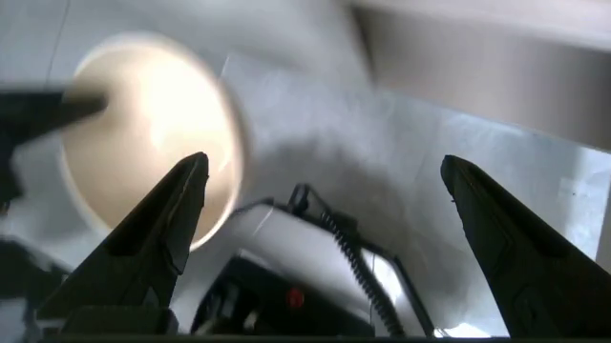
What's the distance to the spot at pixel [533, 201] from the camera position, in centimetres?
~59.4 centimetres
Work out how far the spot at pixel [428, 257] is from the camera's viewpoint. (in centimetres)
~65.4 centimetres
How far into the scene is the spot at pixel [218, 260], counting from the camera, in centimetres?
~55.4 centimetres
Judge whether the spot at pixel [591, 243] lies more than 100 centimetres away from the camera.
No
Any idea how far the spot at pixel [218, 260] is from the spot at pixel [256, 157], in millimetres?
~317 millimetres
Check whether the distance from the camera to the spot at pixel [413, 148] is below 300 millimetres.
No
